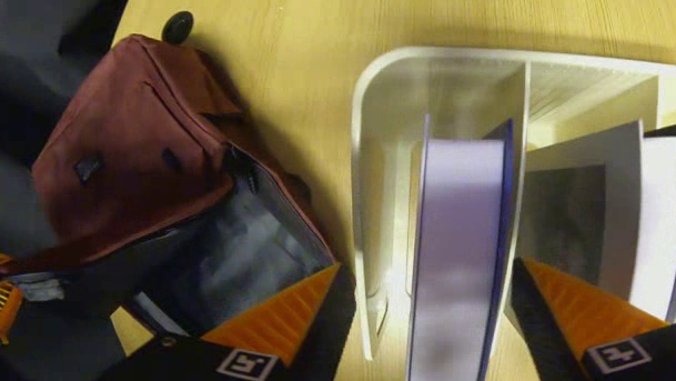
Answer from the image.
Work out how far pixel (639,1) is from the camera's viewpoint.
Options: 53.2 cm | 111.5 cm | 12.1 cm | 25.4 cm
25.4 cm

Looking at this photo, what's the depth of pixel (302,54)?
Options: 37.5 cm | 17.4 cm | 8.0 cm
37.5 cm

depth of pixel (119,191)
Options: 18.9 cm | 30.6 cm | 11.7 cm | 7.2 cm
30.6 cm

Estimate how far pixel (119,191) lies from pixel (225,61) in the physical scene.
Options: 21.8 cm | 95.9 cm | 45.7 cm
21.8 cm

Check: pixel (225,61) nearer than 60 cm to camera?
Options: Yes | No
Yes

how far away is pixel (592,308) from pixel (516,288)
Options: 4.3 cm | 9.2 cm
4.3 cm

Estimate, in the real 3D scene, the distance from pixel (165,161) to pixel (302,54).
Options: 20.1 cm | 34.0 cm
20.1 cm

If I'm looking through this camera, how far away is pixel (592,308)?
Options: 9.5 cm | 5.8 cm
9.5 cm

